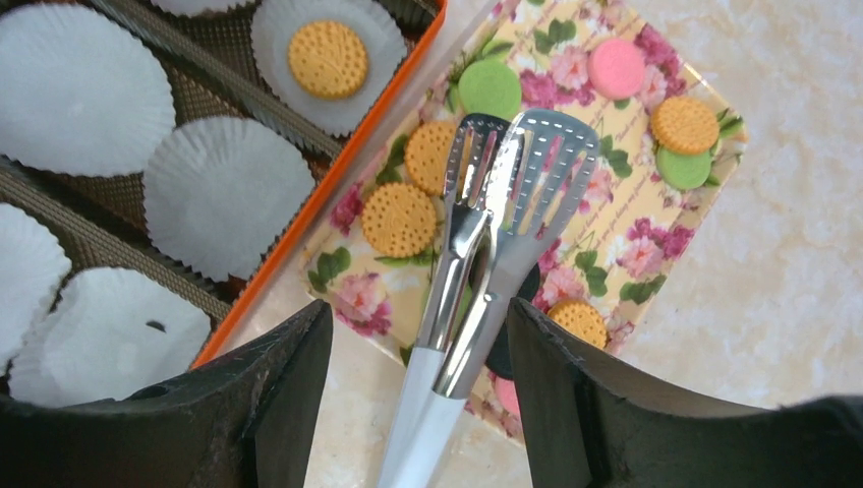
(1) how far forward must the claw go to be level with the flowered tray seen at (607, 263)
Solution: Approx. 5 in.
(2) how far forward must the claw go to be level with the green cookie seen at (490, 85)
Solution: Approx. 8 in.
(3) how far forward must the claw go to be level with the pink cookie seen at (616, 63)
Solution: Approx. 9 in.
